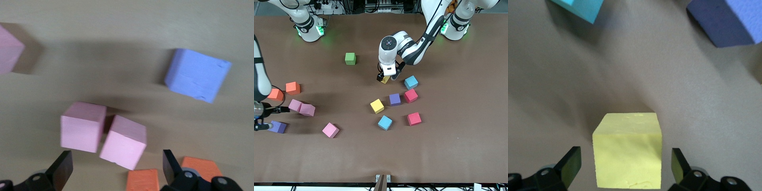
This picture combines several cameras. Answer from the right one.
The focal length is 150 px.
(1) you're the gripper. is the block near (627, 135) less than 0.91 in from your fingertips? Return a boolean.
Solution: false
